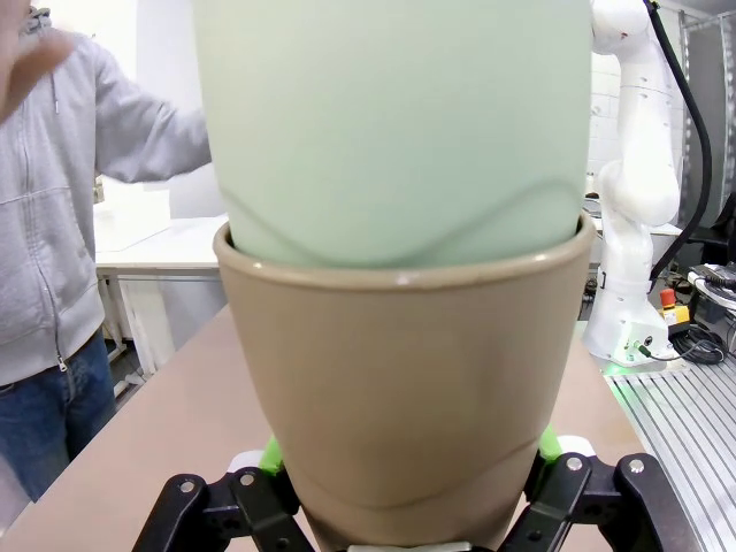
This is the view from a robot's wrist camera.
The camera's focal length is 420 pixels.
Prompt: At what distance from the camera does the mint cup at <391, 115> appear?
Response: 5 cm

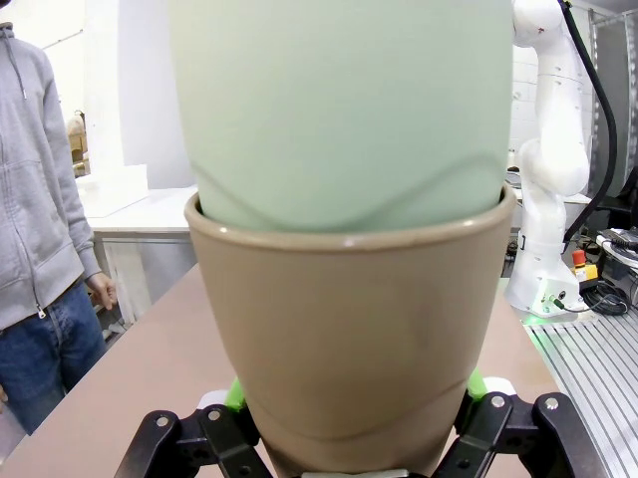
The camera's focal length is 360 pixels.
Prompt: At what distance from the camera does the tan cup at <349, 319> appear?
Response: 6 cm

